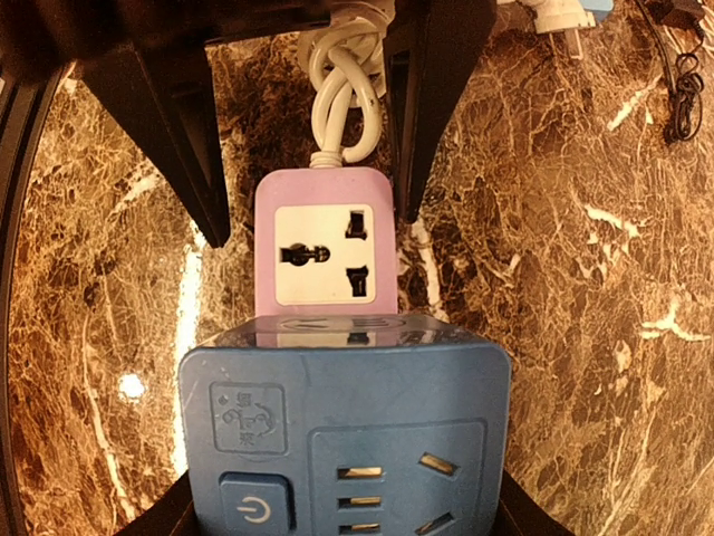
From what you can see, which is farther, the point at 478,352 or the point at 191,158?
the point at 191,158

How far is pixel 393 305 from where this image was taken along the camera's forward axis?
128mm

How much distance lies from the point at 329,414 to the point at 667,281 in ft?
0.689

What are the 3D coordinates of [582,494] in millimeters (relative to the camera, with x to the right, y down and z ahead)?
(126, 119, 152)

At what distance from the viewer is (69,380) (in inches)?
5.99

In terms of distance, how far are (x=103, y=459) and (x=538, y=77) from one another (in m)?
0.300

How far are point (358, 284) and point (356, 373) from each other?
6.8 centimetres

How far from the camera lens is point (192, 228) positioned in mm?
160

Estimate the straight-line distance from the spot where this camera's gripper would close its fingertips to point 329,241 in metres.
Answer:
0.070

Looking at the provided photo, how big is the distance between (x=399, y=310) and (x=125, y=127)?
12.2 centimetres

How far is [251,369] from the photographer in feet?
0.197

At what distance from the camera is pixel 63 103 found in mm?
164

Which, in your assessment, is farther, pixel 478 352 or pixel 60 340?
pixel 60 340

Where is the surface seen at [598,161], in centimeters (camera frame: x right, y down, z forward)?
(13.3, -5.7, 16.7)

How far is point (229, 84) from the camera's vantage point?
0.166 metres

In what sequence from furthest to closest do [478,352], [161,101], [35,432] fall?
[35,432], [161,101], [478,352]

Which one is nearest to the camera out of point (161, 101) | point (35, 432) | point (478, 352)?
point (478, 352)

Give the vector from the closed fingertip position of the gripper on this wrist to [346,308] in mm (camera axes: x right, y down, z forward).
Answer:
(0, -39, 33)

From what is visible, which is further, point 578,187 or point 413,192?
point 578,187

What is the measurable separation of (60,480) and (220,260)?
15.8 cm

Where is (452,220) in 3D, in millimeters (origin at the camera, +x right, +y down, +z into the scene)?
(46, -21, 162)

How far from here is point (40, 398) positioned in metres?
0.150

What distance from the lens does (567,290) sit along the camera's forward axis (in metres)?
0.160

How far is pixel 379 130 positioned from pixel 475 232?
0.062 meters

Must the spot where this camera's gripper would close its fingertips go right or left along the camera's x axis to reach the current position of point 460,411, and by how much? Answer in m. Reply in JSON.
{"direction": "right", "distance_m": 0.019}

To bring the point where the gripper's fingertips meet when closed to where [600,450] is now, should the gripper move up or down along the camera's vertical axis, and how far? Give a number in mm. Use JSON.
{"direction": "down", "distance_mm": 43}

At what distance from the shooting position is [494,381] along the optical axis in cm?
6.1
